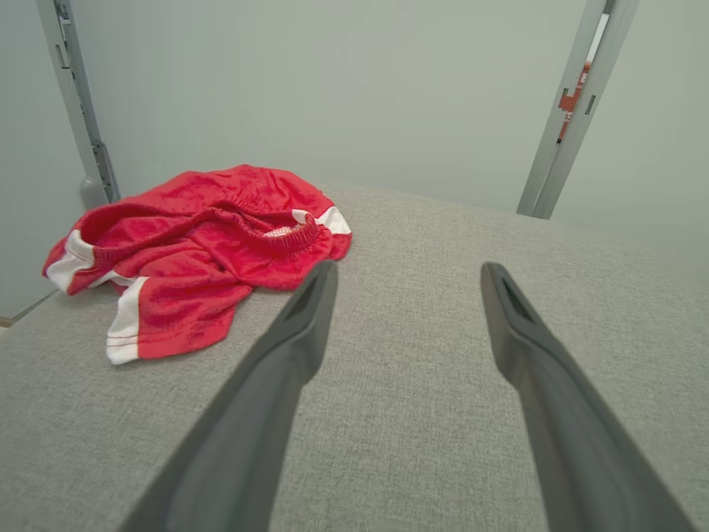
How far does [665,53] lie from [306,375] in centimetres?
80.9

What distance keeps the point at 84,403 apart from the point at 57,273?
0.360 feet

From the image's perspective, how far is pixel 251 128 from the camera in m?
0.797

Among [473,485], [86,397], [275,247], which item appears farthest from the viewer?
[275,247]

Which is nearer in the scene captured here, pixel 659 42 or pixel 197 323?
pixel 197 323

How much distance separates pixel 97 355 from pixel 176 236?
9.5 centimetres

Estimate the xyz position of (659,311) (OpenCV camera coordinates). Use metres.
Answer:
(0.271, 0.041, 0.288)

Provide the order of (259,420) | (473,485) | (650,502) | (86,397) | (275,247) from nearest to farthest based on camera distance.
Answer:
1. (650,502)
2. (259,420)
3. (473,485)
4. (86,397)
5. (275,247)

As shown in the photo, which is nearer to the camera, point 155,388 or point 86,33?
point 155,388

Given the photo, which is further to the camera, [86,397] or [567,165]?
[567,165]

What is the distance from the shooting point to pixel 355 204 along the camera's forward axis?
430mm

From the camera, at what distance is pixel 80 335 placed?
0.837ft

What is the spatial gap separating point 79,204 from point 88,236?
0.512 m

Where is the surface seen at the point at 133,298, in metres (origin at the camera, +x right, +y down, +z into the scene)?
(-0.132, 0.020, 0.232)

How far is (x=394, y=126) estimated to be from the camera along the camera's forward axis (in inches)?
28.32

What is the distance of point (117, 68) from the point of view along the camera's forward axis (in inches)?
31.28

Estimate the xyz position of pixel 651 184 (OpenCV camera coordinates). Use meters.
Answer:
(0.599, -0.165, 0.649)

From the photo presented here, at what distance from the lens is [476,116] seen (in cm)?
66.8

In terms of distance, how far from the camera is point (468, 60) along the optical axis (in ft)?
2.038

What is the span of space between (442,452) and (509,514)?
43mm

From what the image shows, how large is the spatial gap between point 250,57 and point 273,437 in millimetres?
809

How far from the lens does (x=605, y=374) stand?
233 millimetres

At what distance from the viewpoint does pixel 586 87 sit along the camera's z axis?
0.594 meters
